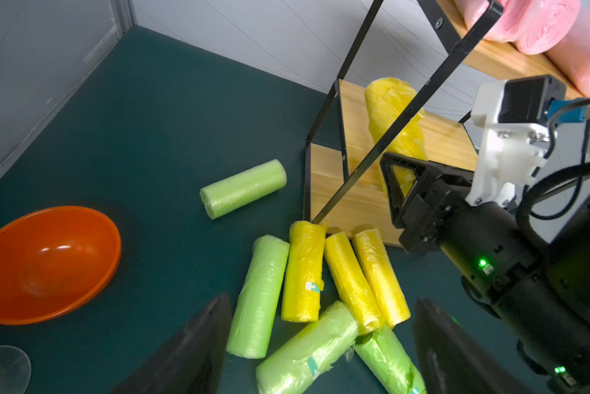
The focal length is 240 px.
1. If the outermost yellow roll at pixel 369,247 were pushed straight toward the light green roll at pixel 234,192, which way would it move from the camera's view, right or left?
left
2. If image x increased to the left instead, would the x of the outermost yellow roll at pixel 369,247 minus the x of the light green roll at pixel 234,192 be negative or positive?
negative
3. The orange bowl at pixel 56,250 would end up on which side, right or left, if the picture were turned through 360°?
left
